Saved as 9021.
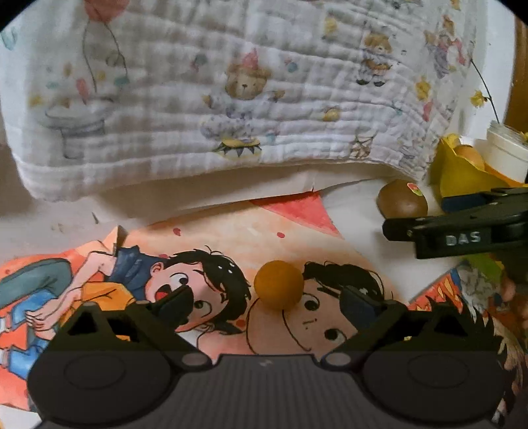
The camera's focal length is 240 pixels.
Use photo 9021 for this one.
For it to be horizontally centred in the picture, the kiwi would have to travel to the left.
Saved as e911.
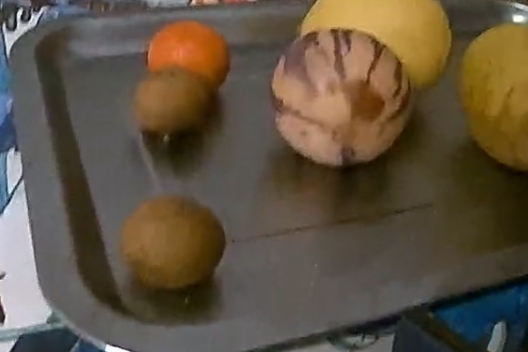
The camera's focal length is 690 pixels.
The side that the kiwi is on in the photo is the left.
